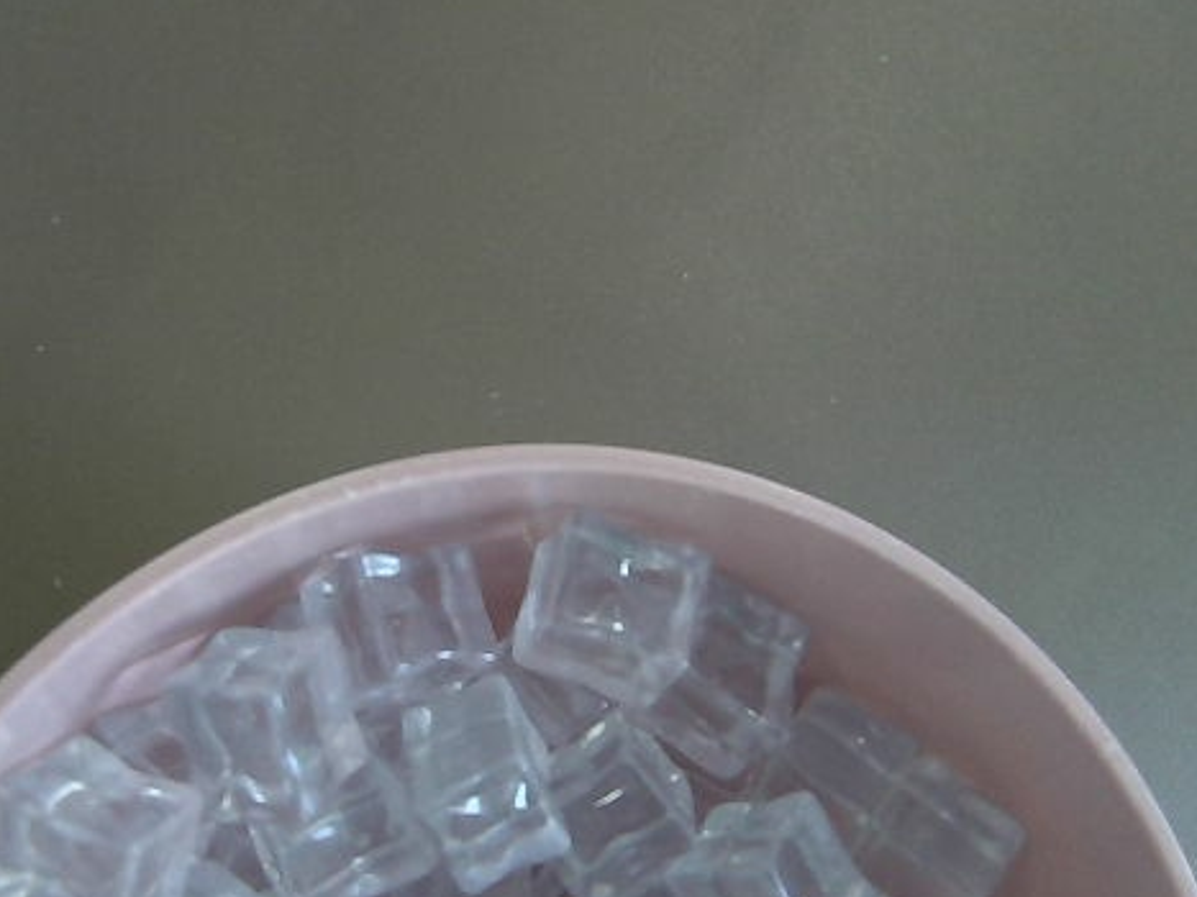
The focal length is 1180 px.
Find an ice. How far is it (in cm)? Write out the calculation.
Pixel: (608, 613)
Edge pixels: (528, 581), (693, 638)
Apparent size = sqrt((693 - 528)**2 + (638 - 581)**2) = 175 px
Actual size ~ 2.8 cm
Depth = focal length * actual size / apparent size = 1180 * 2.8 / 175 = 18.9 cm
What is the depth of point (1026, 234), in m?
0.29
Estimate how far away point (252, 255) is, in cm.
25.6
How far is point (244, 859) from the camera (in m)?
0.18
